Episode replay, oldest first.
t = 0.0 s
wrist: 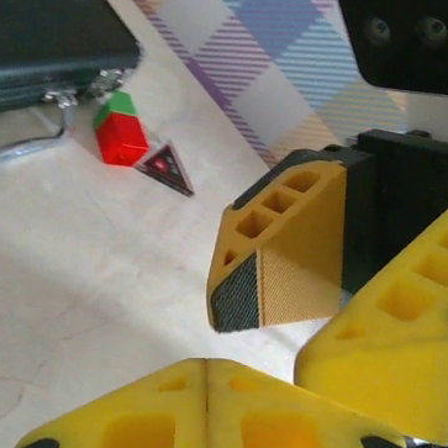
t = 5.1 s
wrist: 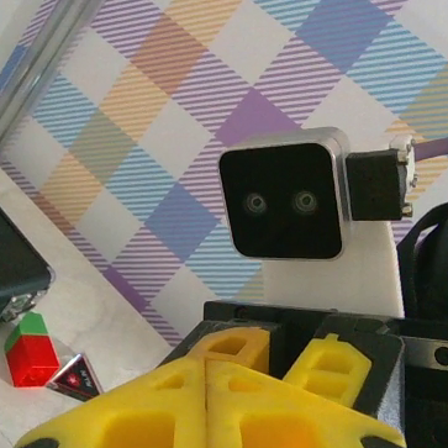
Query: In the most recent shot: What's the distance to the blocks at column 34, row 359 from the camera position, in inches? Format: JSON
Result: {"result_in": 18}
